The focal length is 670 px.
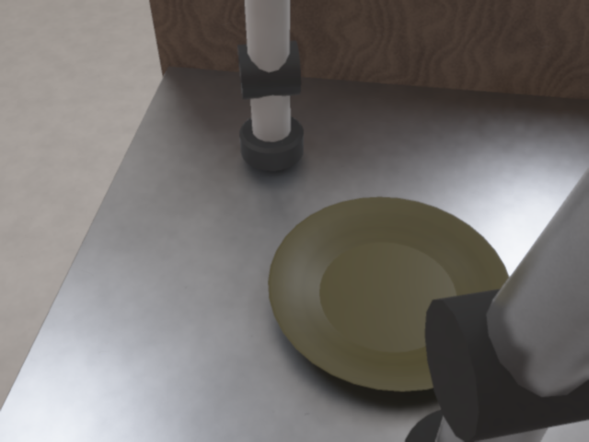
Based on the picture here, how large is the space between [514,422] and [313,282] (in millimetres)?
327

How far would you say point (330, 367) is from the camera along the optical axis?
0.583 metres

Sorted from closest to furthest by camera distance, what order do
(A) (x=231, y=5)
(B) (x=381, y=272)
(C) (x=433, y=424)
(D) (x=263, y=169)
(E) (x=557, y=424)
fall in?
(E) (x=557, y=424), (C) (x=433, y=424), (B) (x=381, y=272), (D) (x=263, y=169), (A) (x=231, y=5)

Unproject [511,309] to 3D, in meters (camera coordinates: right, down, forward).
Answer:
(0.104, 0.043, 0.323)

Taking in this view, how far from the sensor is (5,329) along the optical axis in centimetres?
143.6

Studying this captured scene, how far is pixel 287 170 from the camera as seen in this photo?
0.790m

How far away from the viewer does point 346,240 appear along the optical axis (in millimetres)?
704

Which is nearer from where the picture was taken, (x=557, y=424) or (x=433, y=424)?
(x=557, y=424)

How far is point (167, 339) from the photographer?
2.066 feet

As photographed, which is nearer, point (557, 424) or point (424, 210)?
point (557, 424)

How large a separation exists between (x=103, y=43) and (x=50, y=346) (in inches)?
70.03

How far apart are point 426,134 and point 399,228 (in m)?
0.176

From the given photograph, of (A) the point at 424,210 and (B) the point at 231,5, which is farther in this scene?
(B) the point at 231,5

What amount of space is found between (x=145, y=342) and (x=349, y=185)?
29.2 cm

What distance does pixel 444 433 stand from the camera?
457mm

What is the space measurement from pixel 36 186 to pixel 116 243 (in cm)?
114.0

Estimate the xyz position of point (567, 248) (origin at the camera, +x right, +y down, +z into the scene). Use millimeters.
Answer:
(107, 11, 264)

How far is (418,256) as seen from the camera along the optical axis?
0.692 meters

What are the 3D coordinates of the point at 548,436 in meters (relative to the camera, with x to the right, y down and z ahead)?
(0.212, 0.179, 0.561)

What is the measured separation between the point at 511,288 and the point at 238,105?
1.997ft

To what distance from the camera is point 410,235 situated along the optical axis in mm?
707

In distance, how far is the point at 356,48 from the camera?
87.7 cm

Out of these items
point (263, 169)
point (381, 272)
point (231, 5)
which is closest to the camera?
point (381, 272)
